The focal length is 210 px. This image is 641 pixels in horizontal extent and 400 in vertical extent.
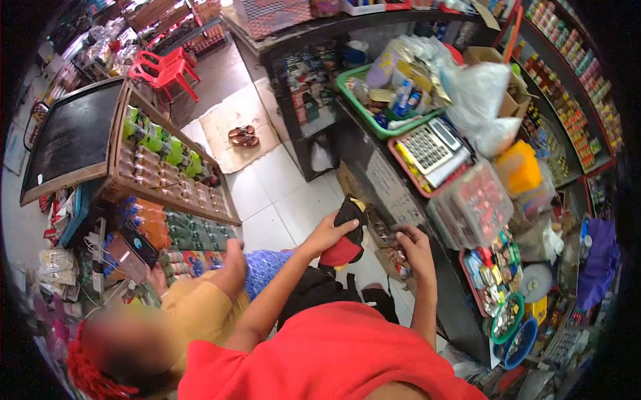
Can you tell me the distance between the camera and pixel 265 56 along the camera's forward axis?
410 mm

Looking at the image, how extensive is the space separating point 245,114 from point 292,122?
1.107 meters

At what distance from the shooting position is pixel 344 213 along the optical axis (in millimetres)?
427

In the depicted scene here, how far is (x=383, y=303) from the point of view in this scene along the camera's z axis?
0.574 m

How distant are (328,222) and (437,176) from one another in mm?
360

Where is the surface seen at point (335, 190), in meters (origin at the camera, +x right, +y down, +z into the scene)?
(0.120, -0.052, 1.388)

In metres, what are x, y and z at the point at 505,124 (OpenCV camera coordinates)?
(0.548, -0.218, 0.377)

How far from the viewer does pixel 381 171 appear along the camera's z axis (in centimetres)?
70.9

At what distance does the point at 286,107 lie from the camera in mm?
627

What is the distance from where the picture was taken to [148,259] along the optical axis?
1.543 ft

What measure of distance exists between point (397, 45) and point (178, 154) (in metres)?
1.198

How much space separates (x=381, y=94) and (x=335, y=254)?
52.8 cm

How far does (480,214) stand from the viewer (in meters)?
0.387

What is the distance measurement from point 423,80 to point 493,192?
37.8cm

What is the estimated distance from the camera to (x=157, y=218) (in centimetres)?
60.7

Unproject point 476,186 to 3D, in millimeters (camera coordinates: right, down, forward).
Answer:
(414, -32, 419)

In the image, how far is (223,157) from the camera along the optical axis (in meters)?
1.448

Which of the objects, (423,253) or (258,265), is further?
(258,265)

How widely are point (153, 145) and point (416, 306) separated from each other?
3.776 feet
